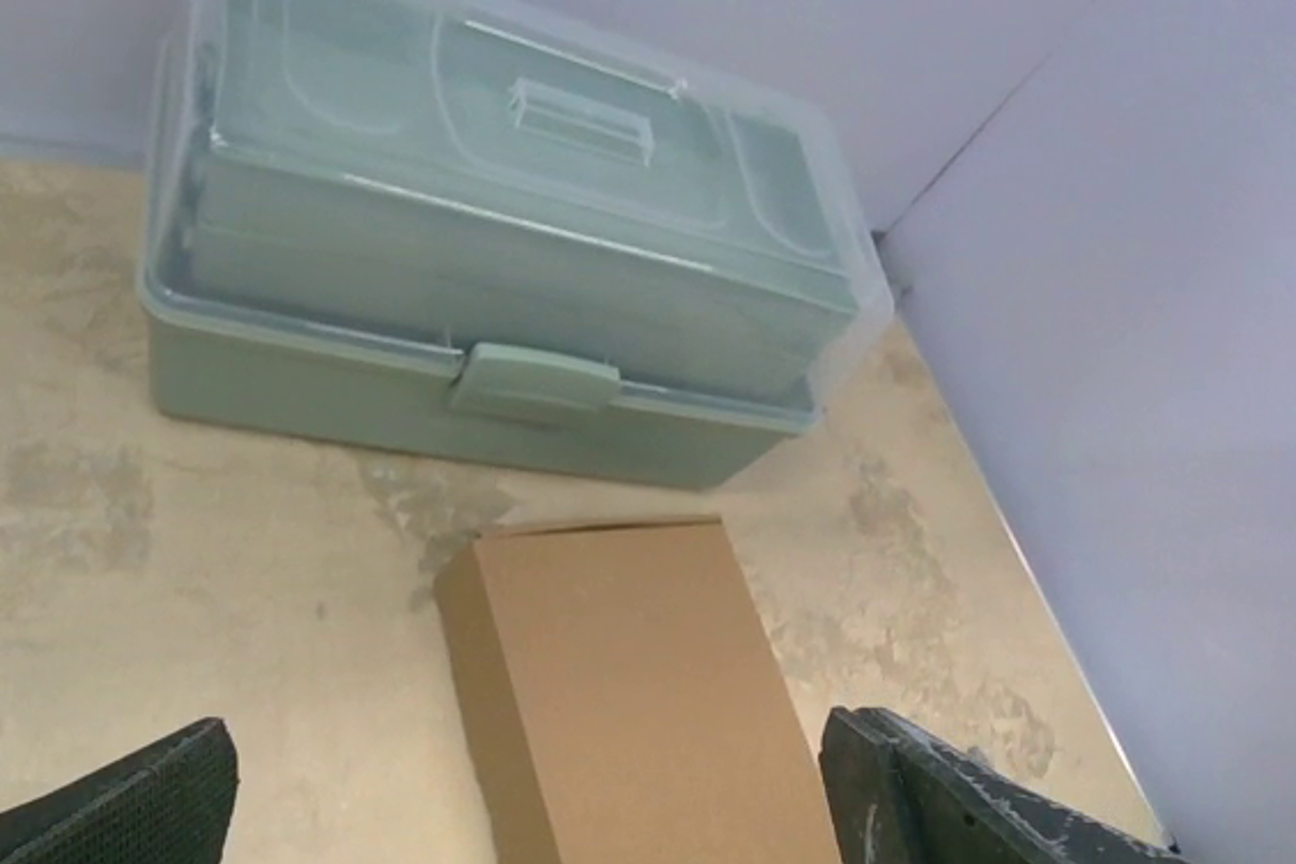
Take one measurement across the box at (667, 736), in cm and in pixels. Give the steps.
True size ≈ 19.3 cm
Edge pixels: (481, 789), (788, 702)
Apparent size = sqrt((788 - 481)^2 + (789 - 702)^2) = 319 px
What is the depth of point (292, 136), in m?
0.44
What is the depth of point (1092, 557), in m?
0.88
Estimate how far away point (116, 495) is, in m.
0.55
